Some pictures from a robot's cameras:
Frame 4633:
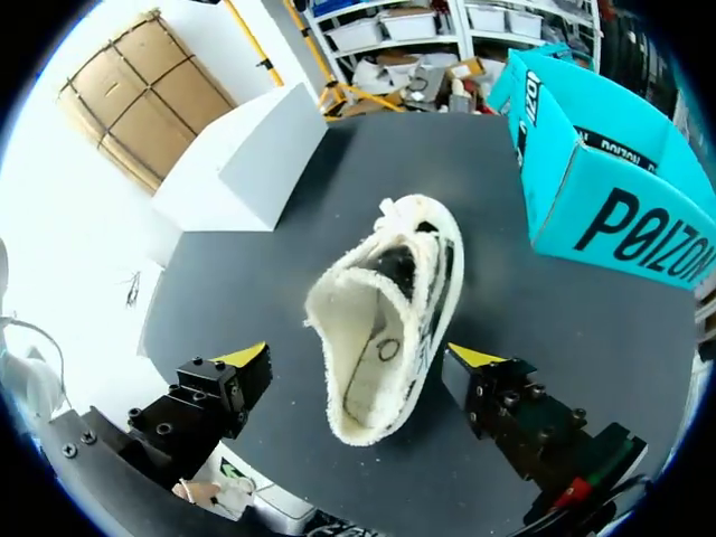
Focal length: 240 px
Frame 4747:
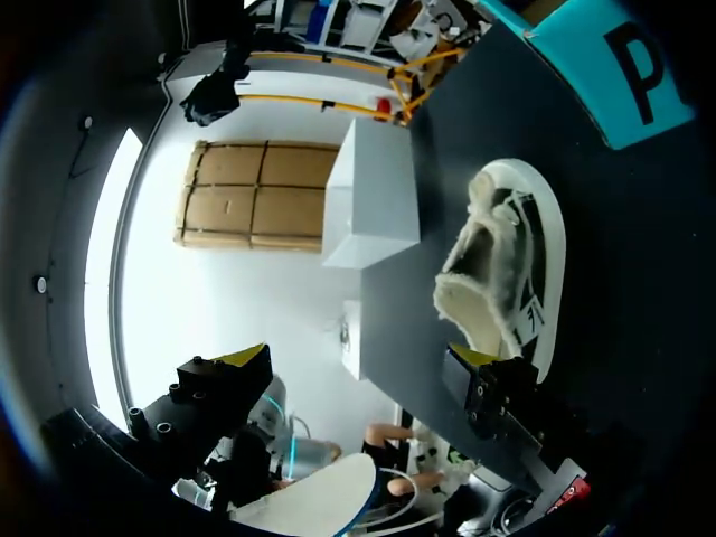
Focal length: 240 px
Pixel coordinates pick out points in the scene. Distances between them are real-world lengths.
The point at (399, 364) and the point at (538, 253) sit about 0.411 metres from each other.
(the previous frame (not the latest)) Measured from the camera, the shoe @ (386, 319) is 0.237 metres away.
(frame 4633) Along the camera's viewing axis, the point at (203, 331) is 0.343 metres out.
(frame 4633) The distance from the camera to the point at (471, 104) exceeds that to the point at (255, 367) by 1.125 metres.
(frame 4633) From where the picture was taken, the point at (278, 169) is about 0.367 metres away.
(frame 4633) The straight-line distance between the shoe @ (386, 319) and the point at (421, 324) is 0.080 metres.
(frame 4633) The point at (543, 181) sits 0.175 metres from the camera.
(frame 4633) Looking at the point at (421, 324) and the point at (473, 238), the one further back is the point at (473, 238).
